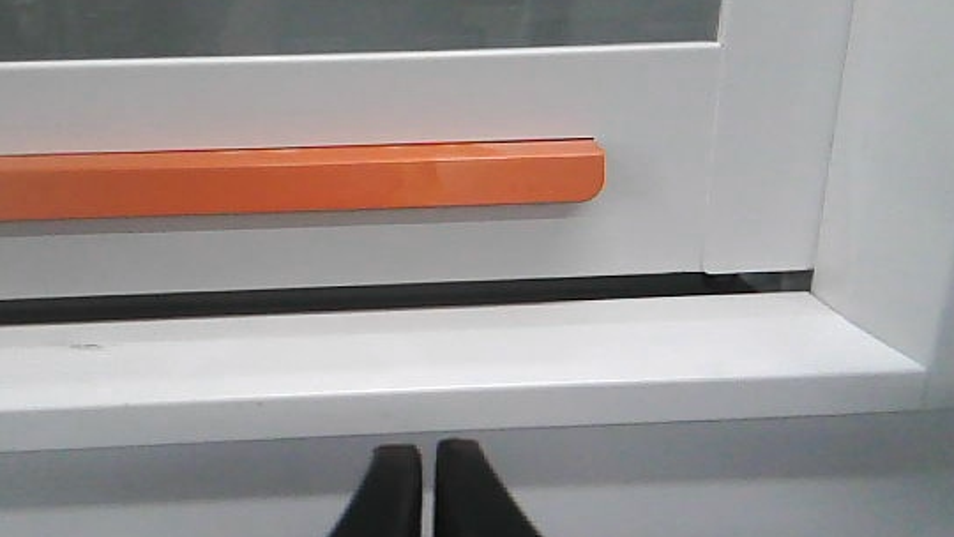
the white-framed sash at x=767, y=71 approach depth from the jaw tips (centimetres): 26.8
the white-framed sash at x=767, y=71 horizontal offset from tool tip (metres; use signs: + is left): -0.143
